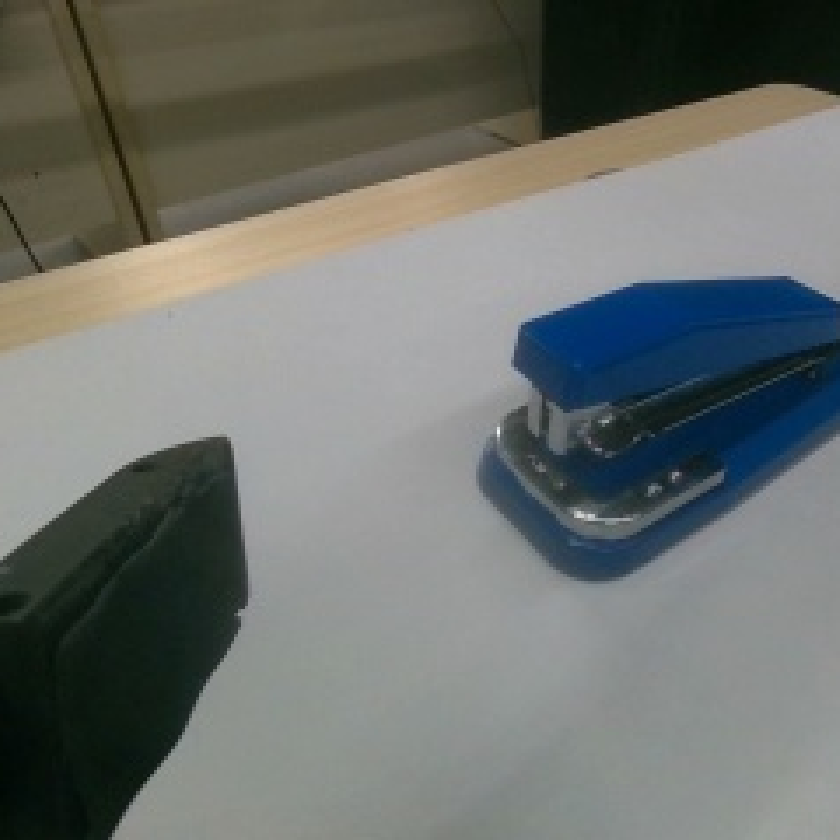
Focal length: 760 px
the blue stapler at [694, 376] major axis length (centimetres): 11.4
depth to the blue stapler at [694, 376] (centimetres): 19.9
